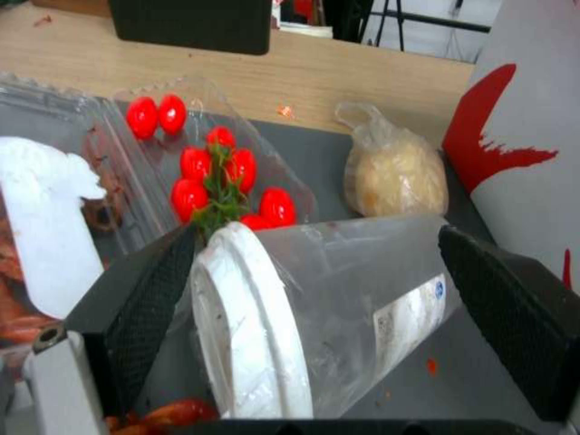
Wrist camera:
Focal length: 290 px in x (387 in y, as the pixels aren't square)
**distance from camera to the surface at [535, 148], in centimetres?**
19.9 centimetres.

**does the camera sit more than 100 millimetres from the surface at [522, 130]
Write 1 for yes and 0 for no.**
1

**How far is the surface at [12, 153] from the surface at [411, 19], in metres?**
2.707 metres.

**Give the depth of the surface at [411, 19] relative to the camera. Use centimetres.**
232.8 centimetres.

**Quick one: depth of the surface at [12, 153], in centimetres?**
17.9 centimetres.

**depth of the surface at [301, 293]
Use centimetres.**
11.9 centimetres.

